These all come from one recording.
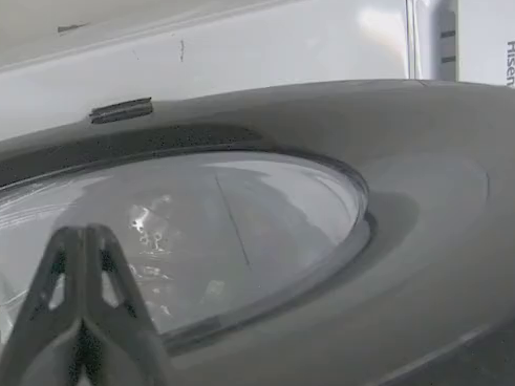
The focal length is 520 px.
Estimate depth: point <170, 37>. approx. 51.3 cm
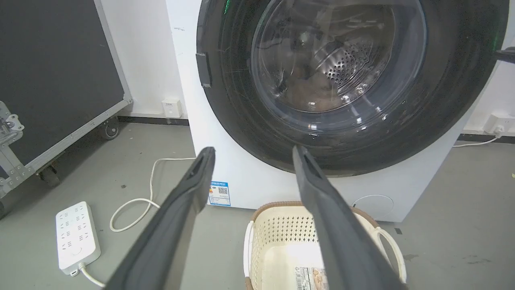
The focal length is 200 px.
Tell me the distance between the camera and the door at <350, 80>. approx. 41.0 cm
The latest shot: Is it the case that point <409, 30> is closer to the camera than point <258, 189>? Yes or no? yes
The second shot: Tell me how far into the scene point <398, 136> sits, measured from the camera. approx. 37.7 cm
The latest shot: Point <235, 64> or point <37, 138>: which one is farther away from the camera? point <37, 138>
